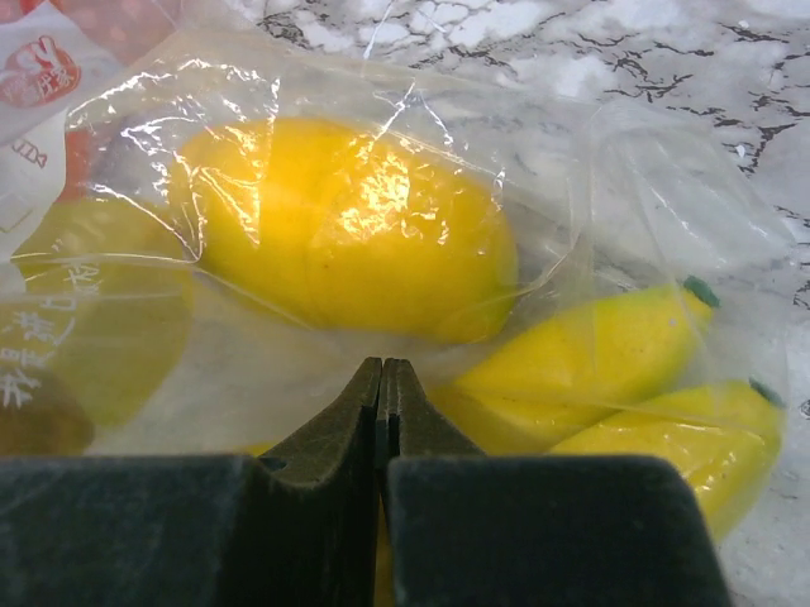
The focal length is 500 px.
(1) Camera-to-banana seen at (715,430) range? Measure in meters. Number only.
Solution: 0.110
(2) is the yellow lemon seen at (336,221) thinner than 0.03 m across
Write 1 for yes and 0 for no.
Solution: 0
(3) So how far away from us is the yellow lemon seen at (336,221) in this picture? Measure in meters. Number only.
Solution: 0.139
